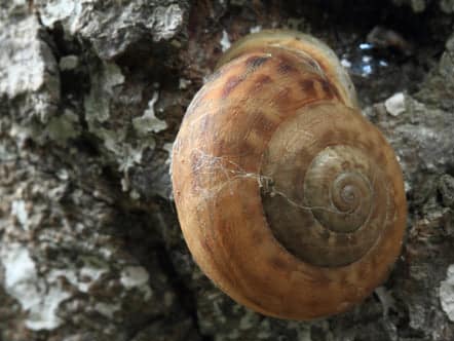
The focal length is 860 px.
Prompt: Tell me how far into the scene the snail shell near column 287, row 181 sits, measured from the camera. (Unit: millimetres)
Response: It's 99 mm away.

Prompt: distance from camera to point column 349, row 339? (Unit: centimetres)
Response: It's 12 cm away.

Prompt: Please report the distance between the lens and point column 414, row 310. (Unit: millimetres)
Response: 120 mm, roughly.

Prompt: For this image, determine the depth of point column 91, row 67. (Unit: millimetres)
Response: The camera is 127 mm from point column 91, row 67.

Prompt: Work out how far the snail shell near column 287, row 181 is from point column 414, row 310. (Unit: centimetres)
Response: 3 cm

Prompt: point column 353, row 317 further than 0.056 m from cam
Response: Yes

